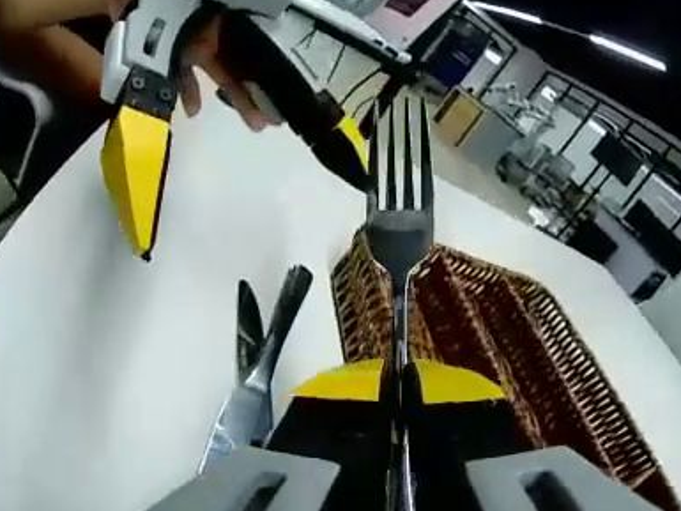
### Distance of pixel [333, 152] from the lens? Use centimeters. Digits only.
22.2

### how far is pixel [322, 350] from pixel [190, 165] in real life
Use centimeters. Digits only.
19.5

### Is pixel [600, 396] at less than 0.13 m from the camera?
No

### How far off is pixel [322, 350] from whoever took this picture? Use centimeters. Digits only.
23.7

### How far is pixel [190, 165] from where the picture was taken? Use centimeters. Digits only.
30.5

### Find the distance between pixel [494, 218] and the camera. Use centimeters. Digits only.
66.1

